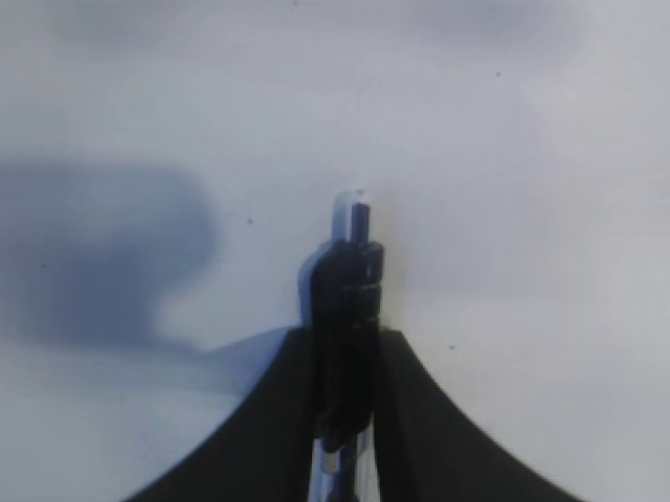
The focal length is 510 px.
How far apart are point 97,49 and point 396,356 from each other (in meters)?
0.08

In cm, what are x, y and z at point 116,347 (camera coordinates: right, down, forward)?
(-4.8, 2.5, 11.4)

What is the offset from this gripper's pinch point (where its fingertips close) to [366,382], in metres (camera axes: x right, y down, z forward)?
(0.005, 0.000, -0.008)

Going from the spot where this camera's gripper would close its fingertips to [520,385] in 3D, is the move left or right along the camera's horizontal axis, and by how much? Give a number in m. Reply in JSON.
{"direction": "right", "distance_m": 0.043}

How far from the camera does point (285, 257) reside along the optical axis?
113 mm

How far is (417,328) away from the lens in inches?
4.73

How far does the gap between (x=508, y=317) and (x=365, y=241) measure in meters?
0.04

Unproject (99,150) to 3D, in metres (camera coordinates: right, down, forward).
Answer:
(-0.047, -0.017, 0.104)

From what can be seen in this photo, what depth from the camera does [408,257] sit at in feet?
0.38

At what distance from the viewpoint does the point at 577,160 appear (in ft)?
0.38

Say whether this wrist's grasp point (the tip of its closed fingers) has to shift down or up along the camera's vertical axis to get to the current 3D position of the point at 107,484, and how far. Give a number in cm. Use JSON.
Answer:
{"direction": "down", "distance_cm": 2.7}

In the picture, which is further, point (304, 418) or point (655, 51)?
point (655, 51)

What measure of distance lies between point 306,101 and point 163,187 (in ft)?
0.11

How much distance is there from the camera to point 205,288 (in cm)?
11.3

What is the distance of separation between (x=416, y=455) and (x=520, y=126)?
0.238 feet

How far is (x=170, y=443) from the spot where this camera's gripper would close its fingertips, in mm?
44

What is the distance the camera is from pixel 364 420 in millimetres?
114

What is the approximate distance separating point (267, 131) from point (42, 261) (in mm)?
54

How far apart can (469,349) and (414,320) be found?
0.02 meters

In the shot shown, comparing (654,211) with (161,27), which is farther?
(654,211)

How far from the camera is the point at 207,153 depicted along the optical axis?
0.11 metres

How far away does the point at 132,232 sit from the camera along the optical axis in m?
0.11

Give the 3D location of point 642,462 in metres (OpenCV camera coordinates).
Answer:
(0.081, 0.060, 0.137)

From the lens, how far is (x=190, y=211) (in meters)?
0.11

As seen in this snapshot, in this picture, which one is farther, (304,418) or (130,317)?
(130,317)
